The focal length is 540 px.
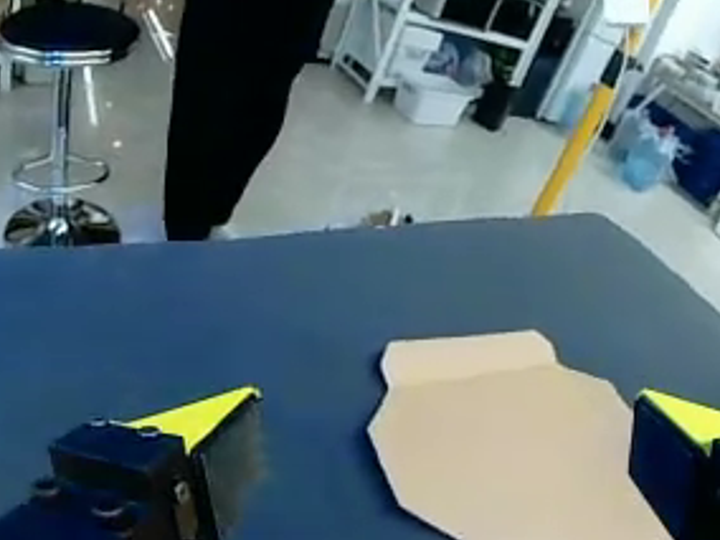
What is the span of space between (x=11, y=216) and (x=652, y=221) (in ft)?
11.20

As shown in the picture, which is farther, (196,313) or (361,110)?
(361,110)

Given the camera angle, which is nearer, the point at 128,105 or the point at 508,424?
the point at 508,424

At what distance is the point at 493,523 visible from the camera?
1.098 feet

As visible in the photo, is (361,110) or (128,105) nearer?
(128,105)

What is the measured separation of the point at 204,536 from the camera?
0.274ft

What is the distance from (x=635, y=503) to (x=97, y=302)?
1.488 feet

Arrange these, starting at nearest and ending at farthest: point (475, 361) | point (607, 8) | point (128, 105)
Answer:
point (475, 361), point (607, 8), point (128, 105)

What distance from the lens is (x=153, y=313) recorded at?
397mm

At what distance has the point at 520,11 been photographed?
10.651ft

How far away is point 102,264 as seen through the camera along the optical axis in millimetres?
413

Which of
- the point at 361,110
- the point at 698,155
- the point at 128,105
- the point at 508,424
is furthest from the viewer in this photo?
the point at 698,155

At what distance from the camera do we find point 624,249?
0.75 meters

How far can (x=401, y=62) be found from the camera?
9.788ft

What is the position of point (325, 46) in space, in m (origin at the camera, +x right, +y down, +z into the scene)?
(-0.265, -1.486, 3.386)

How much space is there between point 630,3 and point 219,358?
37.58 inches

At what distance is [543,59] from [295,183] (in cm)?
253.2

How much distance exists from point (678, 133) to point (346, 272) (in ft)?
14.53

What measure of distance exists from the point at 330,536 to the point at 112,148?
1.96m

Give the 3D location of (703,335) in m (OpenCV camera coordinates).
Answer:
(0.460, 0.103, 0.619)

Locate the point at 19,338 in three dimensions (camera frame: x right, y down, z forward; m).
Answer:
(-0.248, 0.056, 0.329)

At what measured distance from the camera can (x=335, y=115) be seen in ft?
9.04

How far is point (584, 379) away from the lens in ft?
1.58
